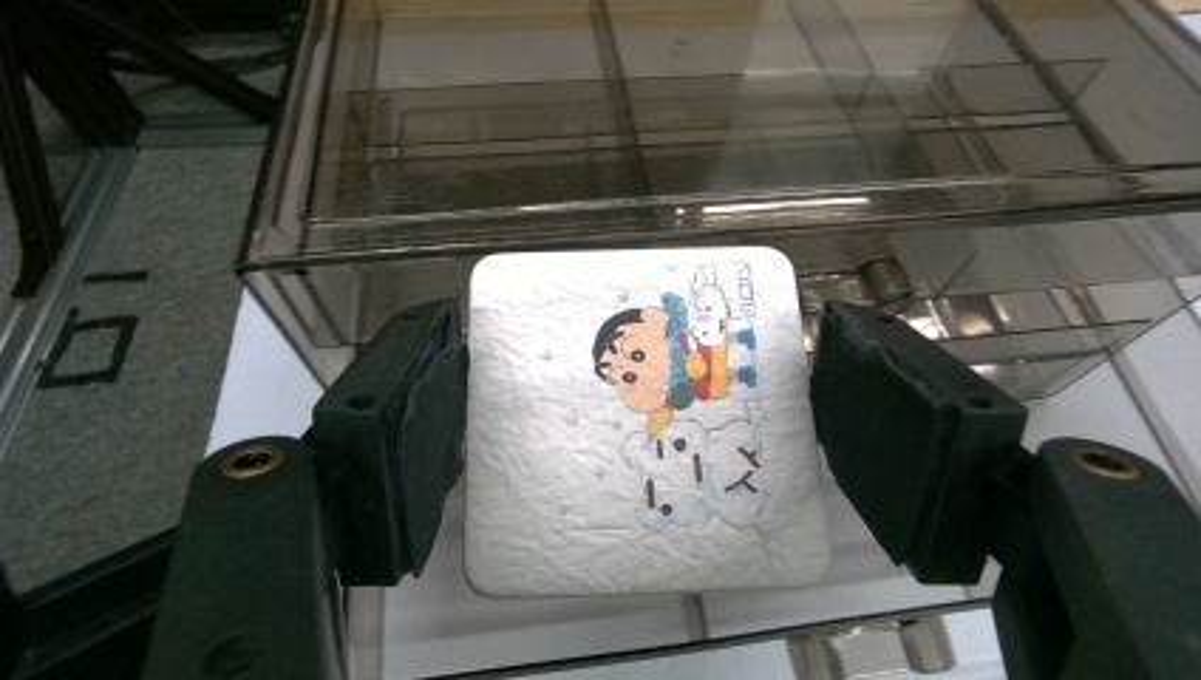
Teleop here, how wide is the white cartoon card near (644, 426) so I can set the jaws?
roughly 5.3 centimeters
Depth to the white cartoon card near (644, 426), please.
About 9.4 centimeters from the camera.
